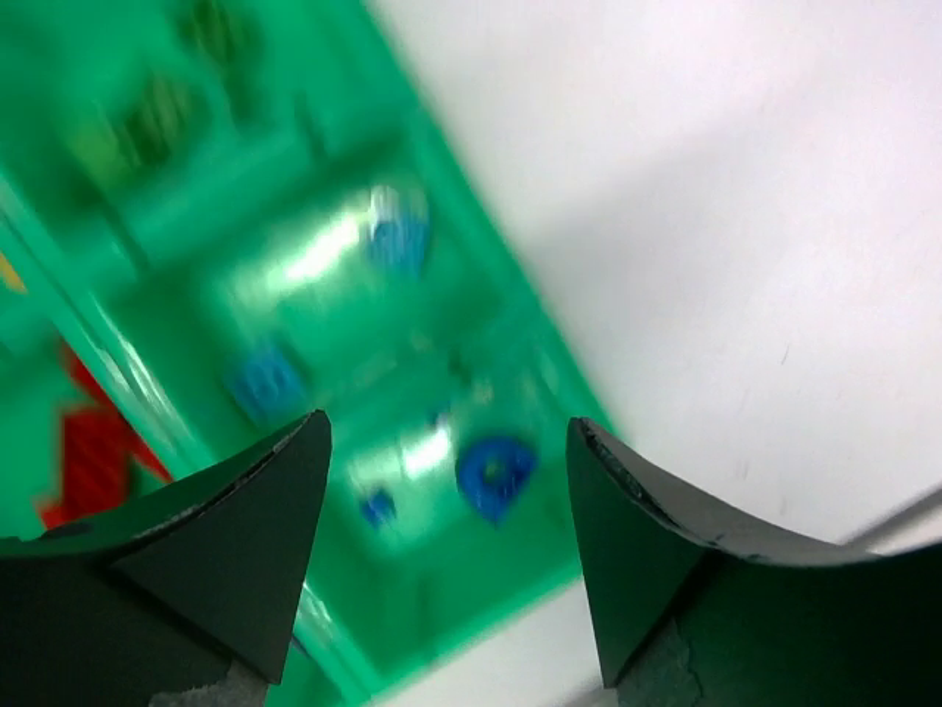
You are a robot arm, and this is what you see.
1. What's the left-right separation from the fingertips to the small blue brick at (267, 386)? Tell me briefly.
Just about 10.3 centimeters to the left.
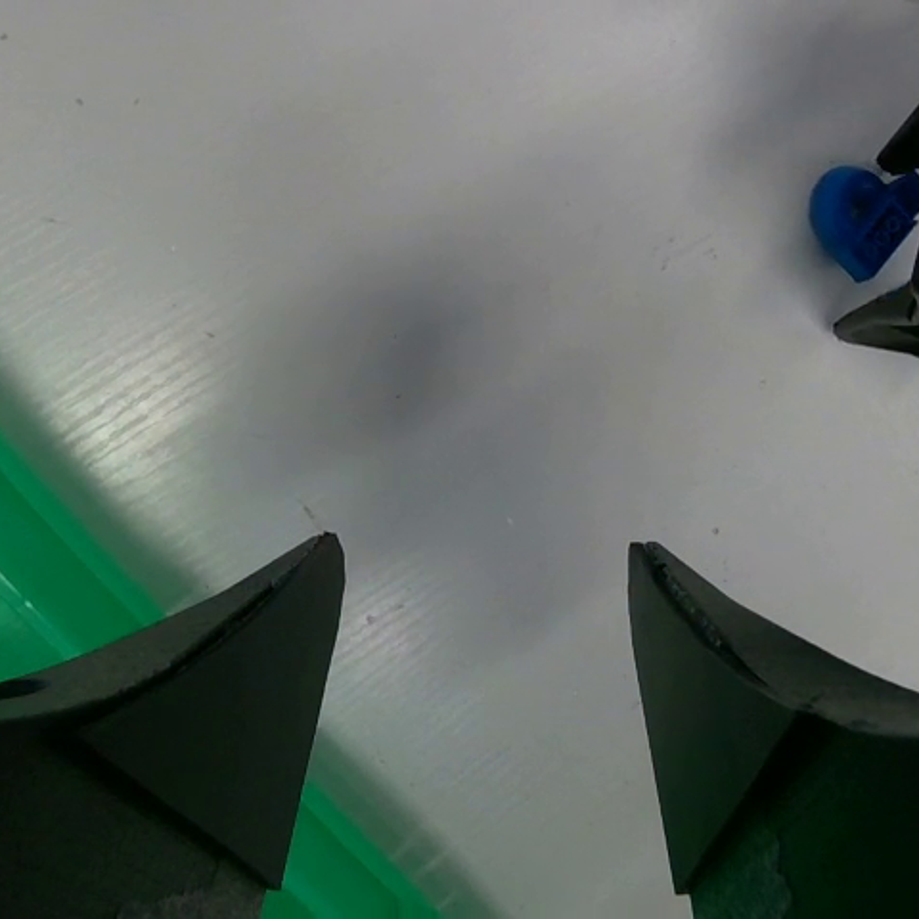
2. What's the left-right separation from the fingertips to the green tray at (10, 592)? Tell me briefly.
Just about 12.3 centimeters to the left.
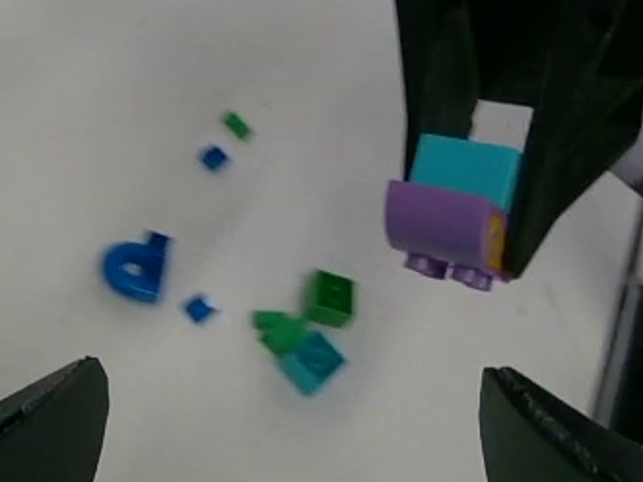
3. What's the left-right separation from the fingertips to the green brick at (329, 292)? Tell me briefly.
Just about 0.9 centimeters to the right.
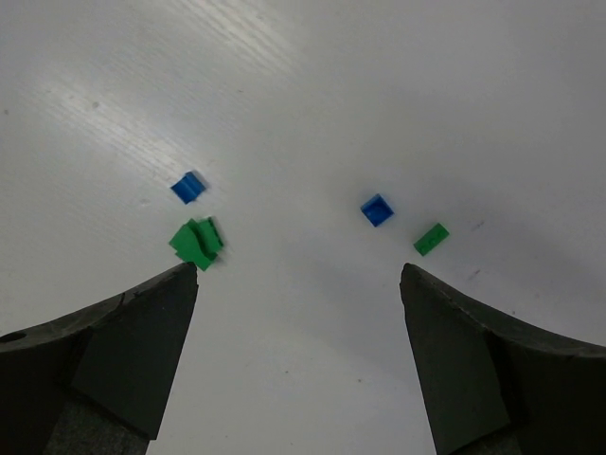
4. What's the left-right separation from the fingertips to the green lego at (436, 234)? Tell me briefly.
Just about 9.2 centimeters to the right.
